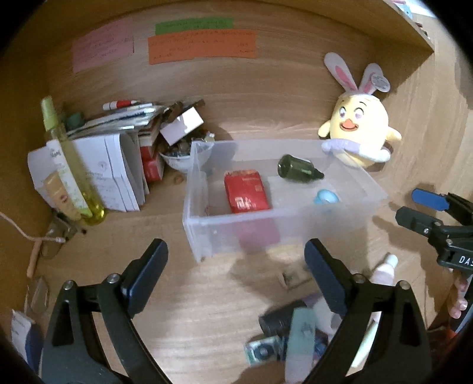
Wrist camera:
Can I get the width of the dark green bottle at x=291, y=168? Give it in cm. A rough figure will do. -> Approximately 4 cm.
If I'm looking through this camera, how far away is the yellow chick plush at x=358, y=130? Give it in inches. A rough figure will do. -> Maybe 12 in.
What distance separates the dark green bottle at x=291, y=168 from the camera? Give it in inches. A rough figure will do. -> Looks like 11 in.
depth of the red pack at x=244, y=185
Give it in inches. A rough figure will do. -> Depth: 11 in.
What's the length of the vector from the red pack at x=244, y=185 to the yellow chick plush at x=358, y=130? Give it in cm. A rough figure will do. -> roughly 27 cm
